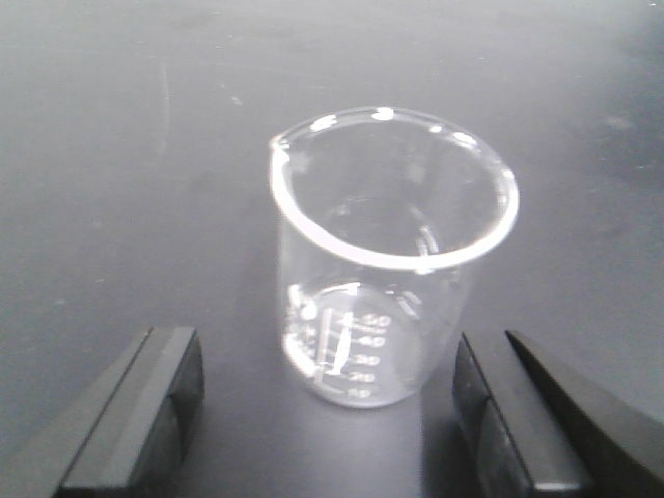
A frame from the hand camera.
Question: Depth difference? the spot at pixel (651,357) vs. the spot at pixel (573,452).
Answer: 2.9 in

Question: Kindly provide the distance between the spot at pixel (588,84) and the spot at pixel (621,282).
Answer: 5.5 in

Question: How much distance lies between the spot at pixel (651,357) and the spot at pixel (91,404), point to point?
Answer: 5.8 in

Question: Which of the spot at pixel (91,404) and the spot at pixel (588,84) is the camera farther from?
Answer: The spot at pixel (588,84)

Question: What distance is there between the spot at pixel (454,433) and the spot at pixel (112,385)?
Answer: 3.3 in

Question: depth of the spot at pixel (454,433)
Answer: 5.1 in

